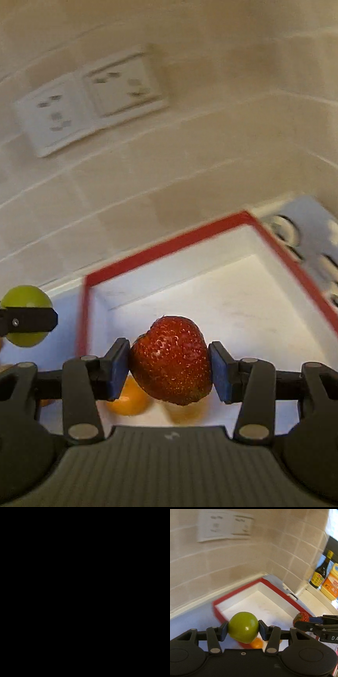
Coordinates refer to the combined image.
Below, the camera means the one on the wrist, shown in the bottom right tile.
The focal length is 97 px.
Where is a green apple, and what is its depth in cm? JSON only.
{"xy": [243, 627], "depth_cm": 12.2}
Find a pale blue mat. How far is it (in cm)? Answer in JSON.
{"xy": [182, 622], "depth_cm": 25.1}
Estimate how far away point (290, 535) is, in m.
0.286
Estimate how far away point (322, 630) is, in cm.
10.9
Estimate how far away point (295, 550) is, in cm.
30.3
